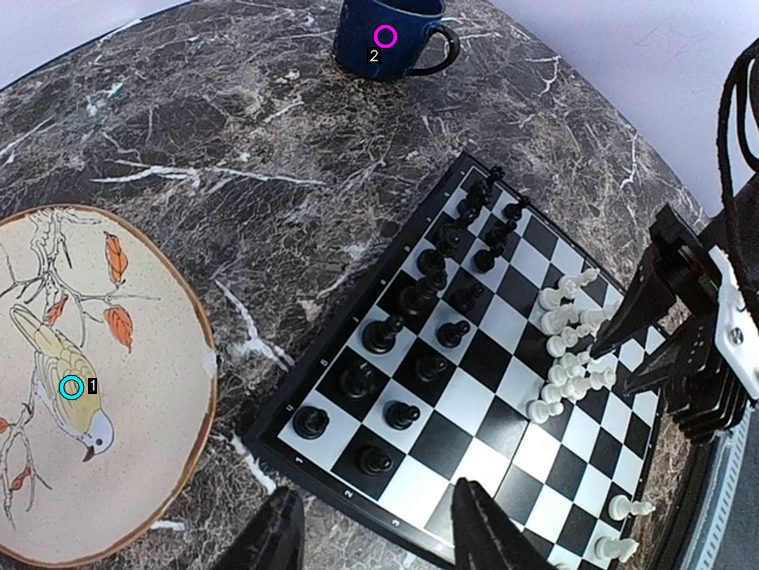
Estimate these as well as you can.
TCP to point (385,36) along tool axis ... 30.3 centimetres
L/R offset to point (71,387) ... 16.5 centimetres to the left
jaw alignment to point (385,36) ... 1.0 centimetres to the right, 16.0 centimetres up
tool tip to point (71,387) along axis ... 7.5 centimetres
